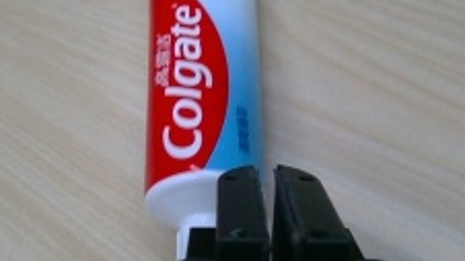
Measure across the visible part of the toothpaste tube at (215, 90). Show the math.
Physical size ~ 3.6 cm
Opposite edges: (151, 90), (258, 90)
Apparent size = 258 - 151 = 107 px
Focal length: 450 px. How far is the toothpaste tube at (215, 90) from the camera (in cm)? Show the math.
Depth = focal length * physical size / apparent size = 450 * 3.6 / 107 = 15.1 cm
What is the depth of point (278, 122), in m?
0.17
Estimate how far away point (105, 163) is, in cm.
17.6
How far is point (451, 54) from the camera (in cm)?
18.0
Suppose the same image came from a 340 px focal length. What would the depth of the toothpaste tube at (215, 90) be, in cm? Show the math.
Depth = focal length * physical size / apparent size = 340 * 3.6 / 107 = 11.4 cm
